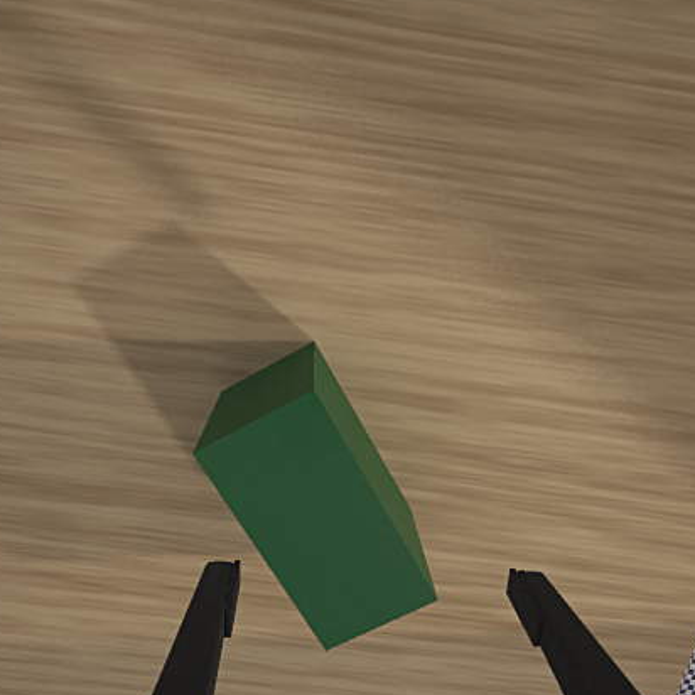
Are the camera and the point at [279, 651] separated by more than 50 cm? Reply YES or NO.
NO
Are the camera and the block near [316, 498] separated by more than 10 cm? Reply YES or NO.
YES
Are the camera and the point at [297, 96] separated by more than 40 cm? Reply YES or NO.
NO
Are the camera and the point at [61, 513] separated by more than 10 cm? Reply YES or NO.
YES
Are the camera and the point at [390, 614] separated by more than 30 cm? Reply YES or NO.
NO
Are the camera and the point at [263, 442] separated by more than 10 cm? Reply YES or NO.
YES
